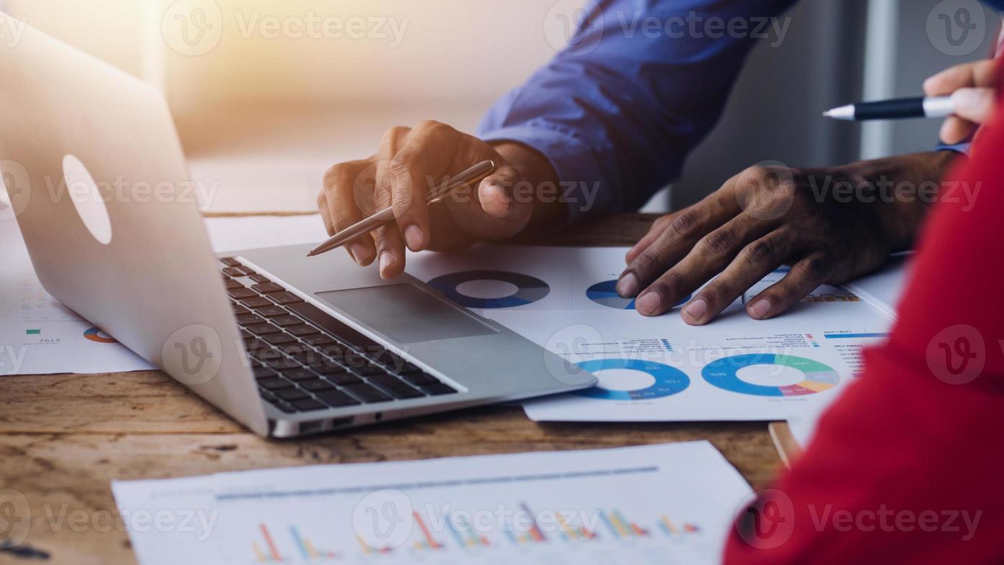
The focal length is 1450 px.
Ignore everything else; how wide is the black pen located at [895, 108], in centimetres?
1.0 cm
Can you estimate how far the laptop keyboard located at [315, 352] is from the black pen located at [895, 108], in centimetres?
33.8 cm
